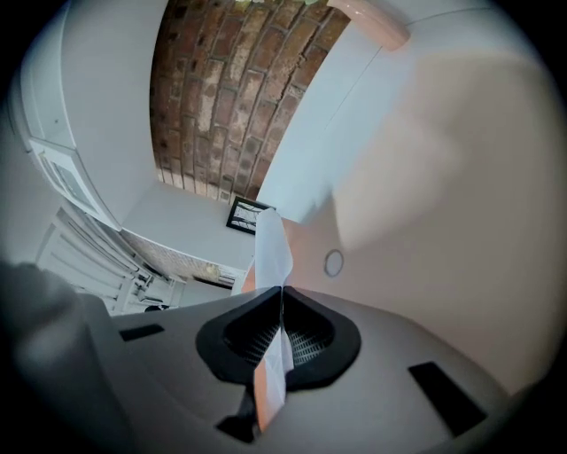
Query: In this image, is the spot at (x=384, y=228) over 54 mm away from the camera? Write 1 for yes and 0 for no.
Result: 1
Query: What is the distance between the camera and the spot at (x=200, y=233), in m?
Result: 0.402 m
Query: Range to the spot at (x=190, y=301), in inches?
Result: 69.5 in
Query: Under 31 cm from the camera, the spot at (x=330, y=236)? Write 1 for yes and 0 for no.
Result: 1
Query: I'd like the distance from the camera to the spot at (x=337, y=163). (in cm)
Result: 18.3 cm
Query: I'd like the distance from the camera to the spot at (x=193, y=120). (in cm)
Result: 32.0 cm
